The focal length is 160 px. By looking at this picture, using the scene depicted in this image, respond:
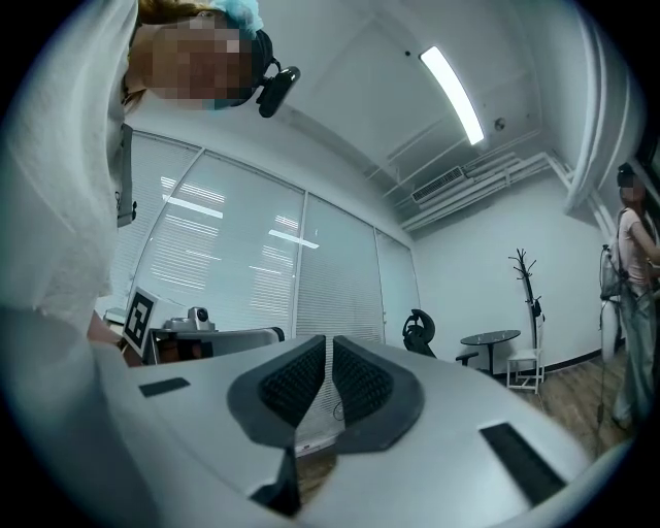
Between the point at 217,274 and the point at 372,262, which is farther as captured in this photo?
the point at 372,262

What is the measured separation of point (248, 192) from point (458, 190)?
112.93 inches

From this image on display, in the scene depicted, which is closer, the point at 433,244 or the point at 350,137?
the point at 350,137

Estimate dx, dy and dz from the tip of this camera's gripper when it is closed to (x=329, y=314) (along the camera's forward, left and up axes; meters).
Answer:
(1.170, -0.009, -0.419)

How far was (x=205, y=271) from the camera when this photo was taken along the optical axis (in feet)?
2.754

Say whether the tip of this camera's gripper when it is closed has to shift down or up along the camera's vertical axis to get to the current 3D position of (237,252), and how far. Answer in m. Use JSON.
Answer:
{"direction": "up", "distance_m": 0.098}

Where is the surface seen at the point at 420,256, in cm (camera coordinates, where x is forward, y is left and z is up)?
(273.6, -174.7, 4.4)

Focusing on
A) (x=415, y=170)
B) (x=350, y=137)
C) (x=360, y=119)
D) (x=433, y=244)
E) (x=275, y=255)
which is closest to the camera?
(x=275, y=255)

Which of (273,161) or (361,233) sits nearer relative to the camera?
(273,161)

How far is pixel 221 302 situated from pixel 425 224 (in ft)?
10.419

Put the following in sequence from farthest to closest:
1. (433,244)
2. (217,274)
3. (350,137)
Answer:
(433,244) → (350,137) → (217,274)

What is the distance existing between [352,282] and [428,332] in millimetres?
994

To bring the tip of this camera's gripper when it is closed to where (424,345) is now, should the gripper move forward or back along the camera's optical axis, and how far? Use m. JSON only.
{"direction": "forward", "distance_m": 0.414}

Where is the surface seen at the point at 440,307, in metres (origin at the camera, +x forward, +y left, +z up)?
(2.157, -1.821, -0.806)

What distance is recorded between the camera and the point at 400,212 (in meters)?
3.016

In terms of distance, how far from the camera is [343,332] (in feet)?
4.253

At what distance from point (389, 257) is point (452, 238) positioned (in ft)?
4.449

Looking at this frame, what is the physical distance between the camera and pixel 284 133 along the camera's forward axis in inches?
66.22

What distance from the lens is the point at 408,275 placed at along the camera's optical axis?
7.849 feet

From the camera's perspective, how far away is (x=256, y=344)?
0.126m

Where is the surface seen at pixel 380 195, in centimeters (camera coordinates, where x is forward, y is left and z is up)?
(268.5, -93.9, 117.1)

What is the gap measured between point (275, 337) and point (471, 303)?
2823 millimetres

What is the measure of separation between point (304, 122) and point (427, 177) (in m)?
2.267

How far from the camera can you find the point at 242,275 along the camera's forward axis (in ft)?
3.212

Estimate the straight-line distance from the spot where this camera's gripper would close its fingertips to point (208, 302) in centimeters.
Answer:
102.9

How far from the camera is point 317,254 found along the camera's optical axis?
1405 mm

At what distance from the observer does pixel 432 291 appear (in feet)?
7.707
